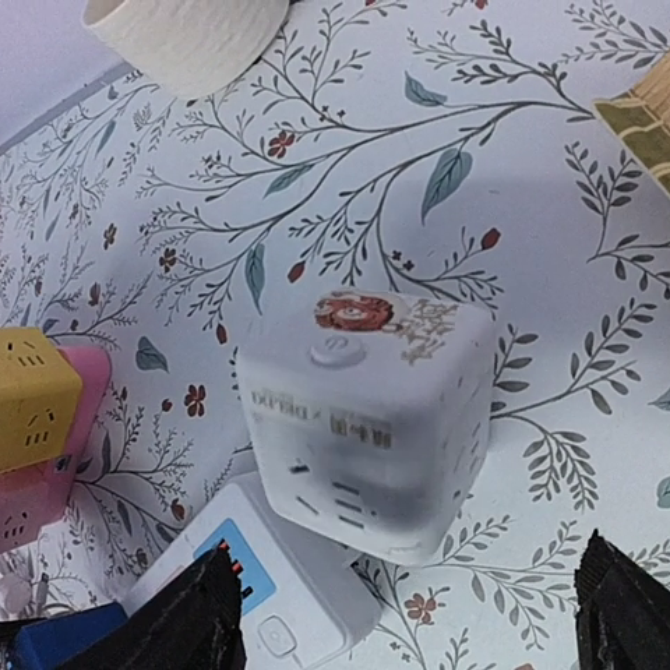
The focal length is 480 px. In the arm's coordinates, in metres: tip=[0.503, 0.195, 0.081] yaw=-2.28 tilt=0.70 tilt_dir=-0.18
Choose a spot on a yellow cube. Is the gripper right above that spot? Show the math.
Yellow cube: at (16, 398)
Spot straight below the gripper: (486, 507)
Error right in the image ≈ -0.202 m
Error up in the image ≈ 0.037 m
Image right, in the arm's axes = (cos(yaw), sin(yaw)) = (cos(-2.28), sin(-2.28)) = (-0.651, -0.759)
Image up, in the arm's axes = (-sin(yaw), cos(yaw)) = (0.759, -0.651)
Move = error right · image right + error up · image up = -0.202 · (-0.651, -0.759) + 0.037 · (0.759, -0.651) = (0.160, 0.129) m
New position = tip + move = (0.503, 0.195) + (0.160, 0.129) = (0.663, 0.324) m
Distance to move = √(0.160² + 0.129²) = 0.206 m
Lined up (within 0.02 m)? 0.206 ≥ 0.02, so no
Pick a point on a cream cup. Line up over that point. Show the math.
Cream cup: at (190, 35)
Spot straight below the gripper: (486, 507)
Error right in the image ≈ -0.122 m
Error up in the image ≈ 0.218 m
Image right, in the arm's axes = (cos(yaw), sin(yaw)) = (cos(-2.28), sin(-2.28)) = (-0.651, -0.759)
Image up, in the arm's axes = (-sin(yaw), cos(yaw)) = (0.759, -0.651)
Move = error right · image right + error up · image up = -0.122 · (-0.651, -0.759) + 0.218 · (0.759, -0.651) = (0.245, -0.049) m
New position = tip + move = (0.503, 0.195) + (0.245, -0.049) = (0.748, 0.146) m
Distance to move = √(0.245² + (-0.049)²) = 0.250 m
Lined up before moving (within 0.02 m)? 0.250 ≥ 0.02, so no
